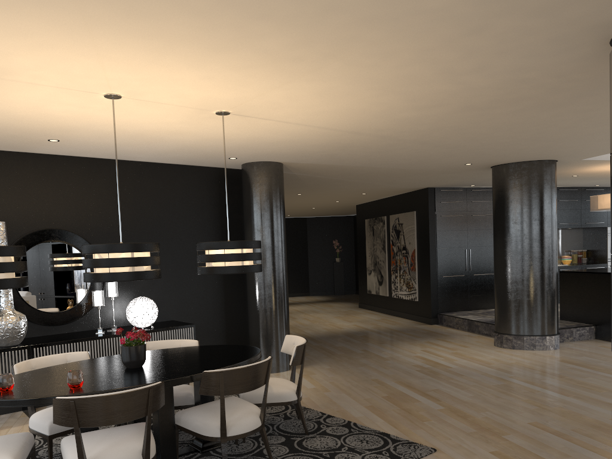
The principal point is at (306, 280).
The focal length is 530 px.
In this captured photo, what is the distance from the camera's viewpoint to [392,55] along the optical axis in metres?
3.19

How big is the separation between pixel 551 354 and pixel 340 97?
17.2 feet

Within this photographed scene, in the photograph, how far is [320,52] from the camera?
310 cm

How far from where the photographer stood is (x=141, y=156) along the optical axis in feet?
19.9

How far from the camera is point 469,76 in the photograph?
3.64 metres

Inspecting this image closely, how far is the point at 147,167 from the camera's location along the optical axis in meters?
6.43

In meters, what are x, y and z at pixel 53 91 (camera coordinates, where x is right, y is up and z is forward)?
(-1.73, 1.29, 3.61)

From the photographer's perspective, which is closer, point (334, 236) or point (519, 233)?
point (519, 233)

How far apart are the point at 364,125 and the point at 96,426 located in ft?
11.4

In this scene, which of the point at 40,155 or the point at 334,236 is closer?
the point at 40,155

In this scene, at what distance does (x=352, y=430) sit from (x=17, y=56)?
3.62 m

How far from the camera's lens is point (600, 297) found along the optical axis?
8.23m

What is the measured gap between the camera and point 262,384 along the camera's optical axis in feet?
12.5

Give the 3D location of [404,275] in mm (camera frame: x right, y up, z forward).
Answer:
(2142, 92, 11497)

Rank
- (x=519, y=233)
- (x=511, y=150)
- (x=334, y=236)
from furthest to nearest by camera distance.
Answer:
(x=334, y=236), (x=519, y=233), (x=511, y=150)

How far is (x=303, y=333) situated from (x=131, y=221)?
465 centimetres

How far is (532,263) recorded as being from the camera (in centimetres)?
762

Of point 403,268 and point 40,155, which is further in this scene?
point 403,268

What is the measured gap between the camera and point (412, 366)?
274 inches

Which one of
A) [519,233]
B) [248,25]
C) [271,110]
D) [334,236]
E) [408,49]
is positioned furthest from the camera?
[334,236]

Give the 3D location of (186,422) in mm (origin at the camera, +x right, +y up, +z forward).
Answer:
(-861, -1022, 3791)

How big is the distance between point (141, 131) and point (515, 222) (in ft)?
17.6

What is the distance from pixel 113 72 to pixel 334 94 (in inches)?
61.4
